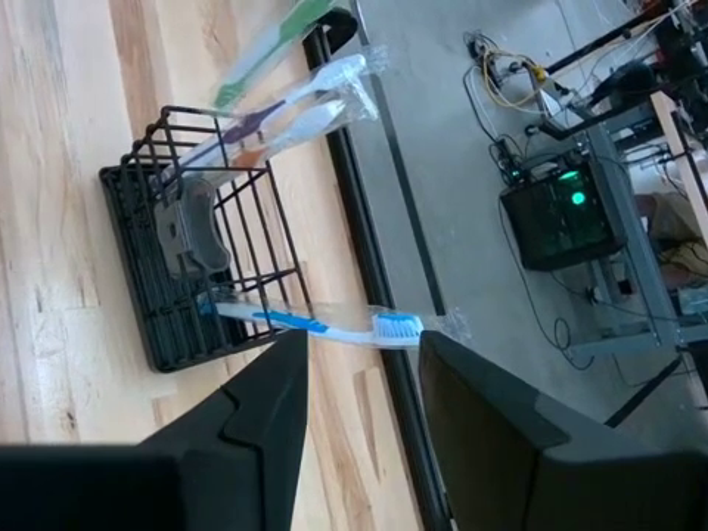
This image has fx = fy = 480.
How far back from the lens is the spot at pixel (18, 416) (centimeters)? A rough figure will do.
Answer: 27 centimeters
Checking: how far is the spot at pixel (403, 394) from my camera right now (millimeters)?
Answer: 497 millimeters
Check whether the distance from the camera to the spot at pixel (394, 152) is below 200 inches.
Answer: yes
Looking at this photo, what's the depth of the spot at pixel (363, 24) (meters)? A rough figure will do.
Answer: 2.38 meters
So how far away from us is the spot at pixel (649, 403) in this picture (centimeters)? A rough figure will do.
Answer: 356 centimeters
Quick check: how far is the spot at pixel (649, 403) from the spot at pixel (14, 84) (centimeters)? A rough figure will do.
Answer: 415 centimeters
